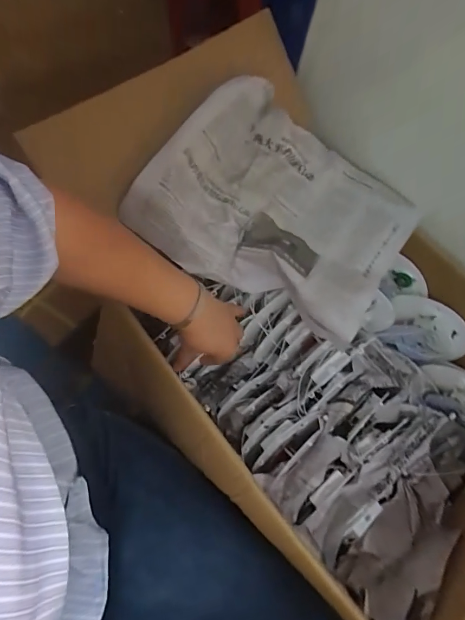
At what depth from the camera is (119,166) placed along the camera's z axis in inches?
20.65

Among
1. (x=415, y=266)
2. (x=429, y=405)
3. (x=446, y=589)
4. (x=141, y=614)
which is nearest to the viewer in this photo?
(x=141, y=614)

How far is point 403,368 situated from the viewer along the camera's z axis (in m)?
0.594

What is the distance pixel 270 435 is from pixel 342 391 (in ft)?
0.443

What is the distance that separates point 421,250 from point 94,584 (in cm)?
51.3

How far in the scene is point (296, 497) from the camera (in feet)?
1.748

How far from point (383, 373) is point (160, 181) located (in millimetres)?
463

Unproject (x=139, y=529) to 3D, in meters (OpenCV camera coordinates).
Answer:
(-0.094, 0.220, 0.372)

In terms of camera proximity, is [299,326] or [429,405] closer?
[299,326]

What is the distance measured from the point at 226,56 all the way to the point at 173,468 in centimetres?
52.6

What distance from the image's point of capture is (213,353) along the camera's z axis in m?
0.431

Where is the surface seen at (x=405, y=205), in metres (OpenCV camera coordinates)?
(0.233, -0.141, 0.500)

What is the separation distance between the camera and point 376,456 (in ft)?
1.816

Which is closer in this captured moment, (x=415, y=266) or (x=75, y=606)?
(x=75, y=606)

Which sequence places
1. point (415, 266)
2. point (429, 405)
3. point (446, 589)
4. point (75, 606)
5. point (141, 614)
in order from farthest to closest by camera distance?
1. point (429, 405)
2. point (415, 266)
3. point (446, 589)
4. point (141, 614)
5. point (75, 606)

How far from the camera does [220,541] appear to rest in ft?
1.312

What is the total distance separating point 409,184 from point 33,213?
0.486 meters

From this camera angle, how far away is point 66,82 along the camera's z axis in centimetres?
87.0

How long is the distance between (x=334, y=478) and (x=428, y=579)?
152 millimetres

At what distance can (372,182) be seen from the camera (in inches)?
20.16

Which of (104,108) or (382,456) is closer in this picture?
(104,108)

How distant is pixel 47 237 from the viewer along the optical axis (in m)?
0.248

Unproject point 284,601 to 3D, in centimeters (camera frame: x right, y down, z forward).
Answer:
(5.5, 31.3, 39.7)
